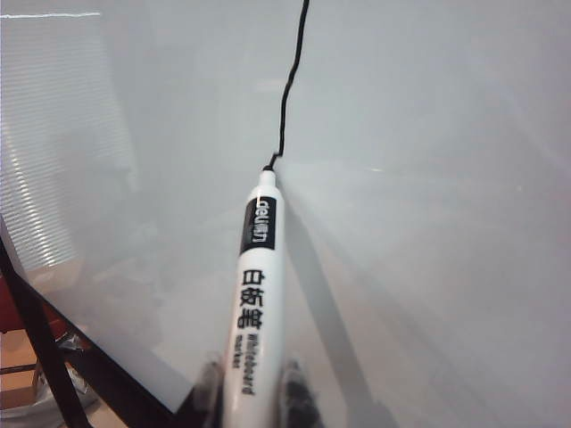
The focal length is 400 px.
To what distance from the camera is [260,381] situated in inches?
3.36

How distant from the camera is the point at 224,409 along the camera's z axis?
0.259 ft

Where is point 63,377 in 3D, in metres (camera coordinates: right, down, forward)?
(-0.511, 0.372, 0.917)

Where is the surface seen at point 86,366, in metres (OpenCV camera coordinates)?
(-0.257, 0.194, 0.513)

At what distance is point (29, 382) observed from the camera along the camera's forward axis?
125.4cm

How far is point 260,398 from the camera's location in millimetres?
81

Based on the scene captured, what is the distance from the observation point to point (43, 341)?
2.812 ft

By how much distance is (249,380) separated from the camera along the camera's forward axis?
0.282 feet

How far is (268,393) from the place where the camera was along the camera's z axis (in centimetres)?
8.2

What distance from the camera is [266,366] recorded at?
90 millimetres

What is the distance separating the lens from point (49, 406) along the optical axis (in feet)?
4.204
